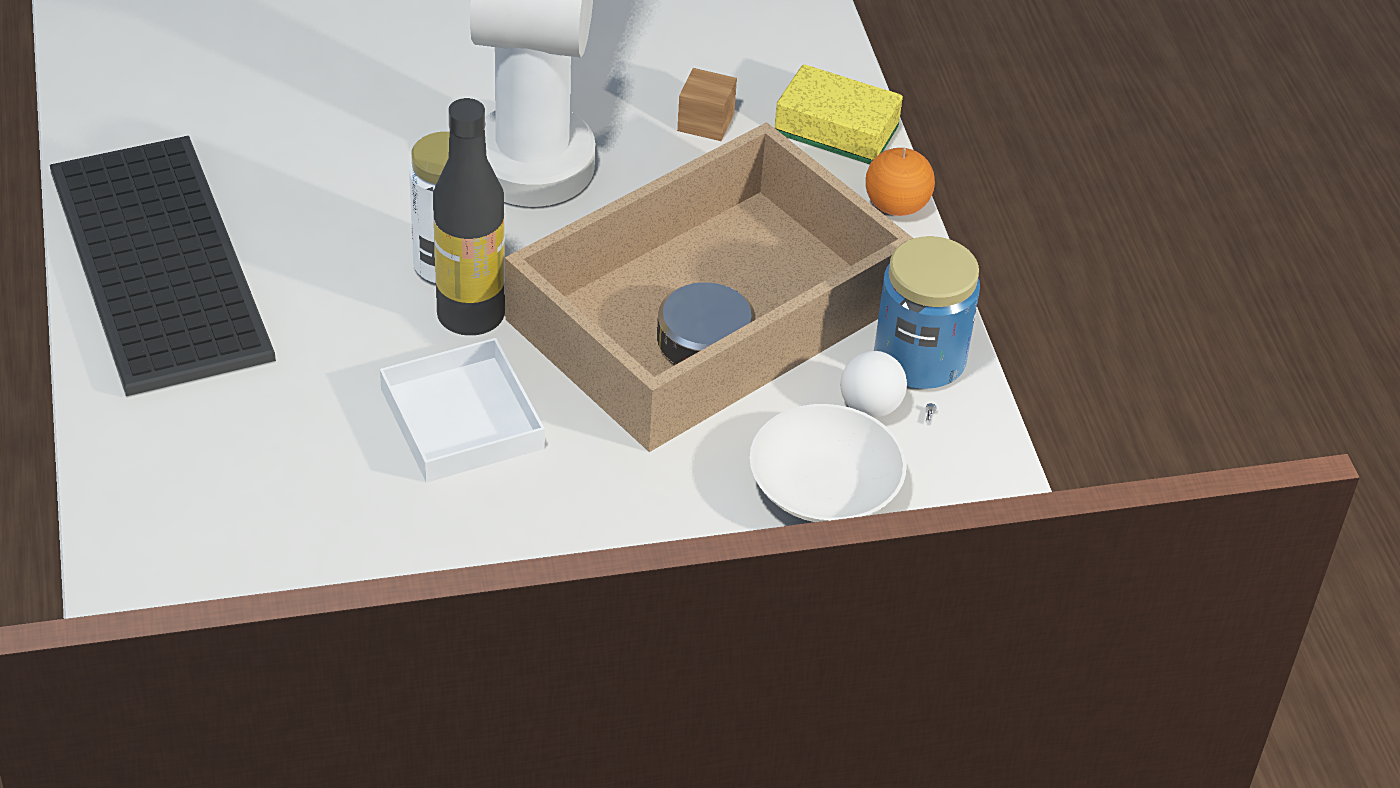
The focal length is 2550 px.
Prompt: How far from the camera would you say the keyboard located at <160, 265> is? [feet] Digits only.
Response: 7.4

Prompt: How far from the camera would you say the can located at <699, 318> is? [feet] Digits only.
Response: 7.2

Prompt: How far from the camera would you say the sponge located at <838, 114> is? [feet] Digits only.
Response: 7.9

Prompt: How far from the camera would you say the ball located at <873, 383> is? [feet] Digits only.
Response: 7.0

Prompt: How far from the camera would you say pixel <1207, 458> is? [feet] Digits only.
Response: 11.0

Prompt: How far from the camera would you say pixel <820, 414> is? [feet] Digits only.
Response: 7.1

